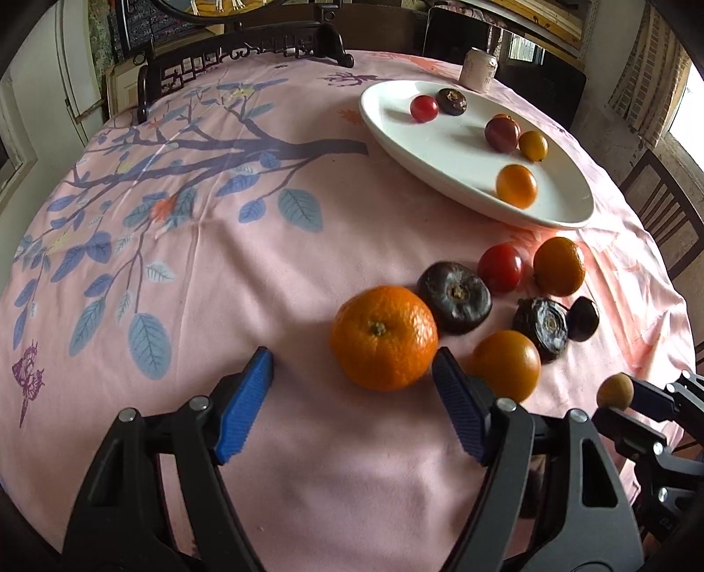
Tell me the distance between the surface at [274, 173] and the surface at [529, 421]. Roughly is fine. About 21 centimeters.
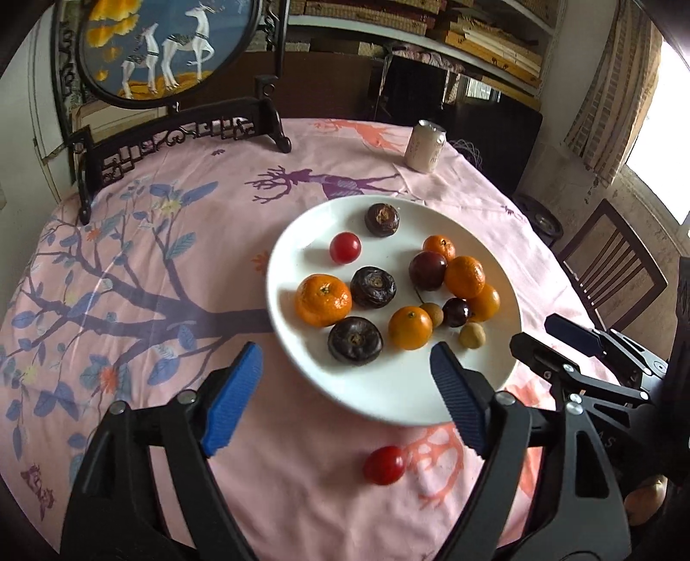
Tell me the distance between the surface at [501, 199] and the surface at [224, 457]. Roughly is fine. About 56 centimeters.
